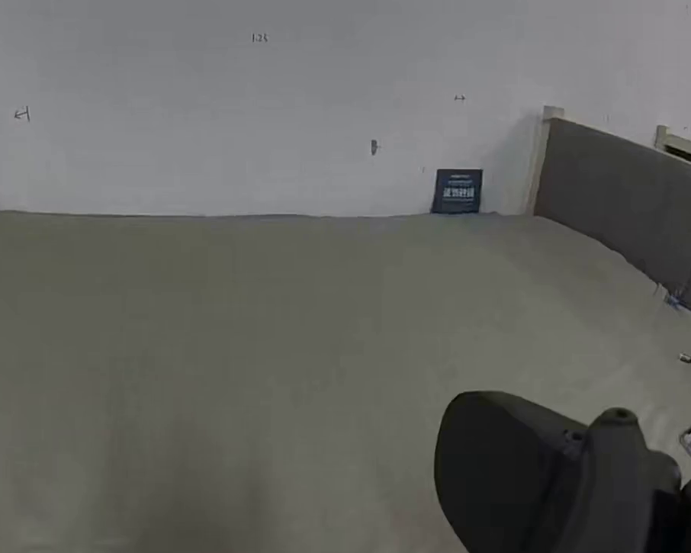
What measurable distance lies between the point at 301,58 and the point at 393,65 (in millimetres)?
266

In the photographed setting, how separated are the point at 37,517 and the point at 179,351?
1.037 feet

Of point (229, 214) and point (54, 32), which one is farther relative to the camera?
point (229, 214)

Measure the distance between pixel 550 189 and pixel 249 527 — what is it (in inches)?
50.19

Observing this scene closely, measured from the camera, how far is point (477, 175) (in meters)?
1.360

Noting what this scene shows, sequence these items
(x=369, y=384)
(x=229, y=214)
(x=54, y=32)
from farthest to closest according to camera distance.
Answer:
(x=229, y=214), (x=54, y=32), (x=369, y=384)

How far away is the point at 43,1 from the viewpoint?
0.725m

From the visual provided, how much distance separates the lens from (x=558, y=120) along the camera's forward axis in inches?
49.14

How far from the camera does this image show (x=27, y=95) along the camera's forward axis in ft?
2.708

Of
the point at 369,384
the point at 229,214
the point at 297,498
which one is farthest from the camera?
the point at 229,214

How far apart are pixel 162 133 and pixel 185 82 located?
15.0 centimetres

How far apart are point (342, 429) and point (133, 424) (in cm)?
25.2

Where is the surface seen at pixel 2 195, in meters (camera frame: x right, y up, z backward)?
(-0.948, 0.197, -0.925)

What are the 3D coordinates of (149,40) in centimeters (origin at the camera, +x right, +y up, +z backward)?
(-45.9, 58.4, -87.3)

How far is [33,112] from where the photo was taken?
853 millimetres

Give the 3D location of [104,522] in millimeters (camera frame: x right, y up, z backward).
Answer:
(-207, -256, -343)

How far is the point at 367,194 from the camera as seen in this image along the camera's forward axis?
4.161ft

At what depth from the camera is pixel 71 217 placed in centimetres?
94.5

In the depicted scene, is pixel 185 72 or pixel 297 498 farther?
pixel 185 72

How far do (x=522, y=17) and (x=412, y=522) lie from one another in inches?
53.29

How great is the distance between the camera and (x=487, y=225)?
1.248m

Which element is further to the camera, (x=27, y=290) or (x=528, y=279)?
(x=528, y=279)

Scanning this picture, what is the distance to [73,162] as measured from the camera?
0.955m
